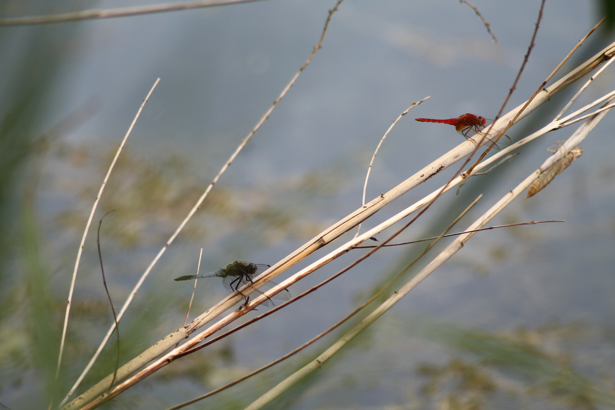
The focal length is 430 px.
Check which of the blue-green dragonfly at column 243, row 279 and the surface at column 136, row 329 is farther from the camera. The blue-green dragonfly at column 243, row 279.
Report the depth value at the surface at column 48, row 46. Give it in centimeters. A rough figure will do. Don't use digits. Ten centimetres.
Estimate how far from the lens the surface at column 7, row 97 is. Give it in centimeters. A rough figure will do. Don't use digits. Eleven centimetres.
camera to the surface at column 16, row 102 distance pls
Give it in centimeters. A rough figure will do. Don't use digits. Eleven centimetres.
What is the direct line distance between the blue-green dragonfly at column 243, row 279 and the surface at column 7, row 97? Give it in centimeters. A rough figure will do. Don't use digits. Fourteen centimetres.
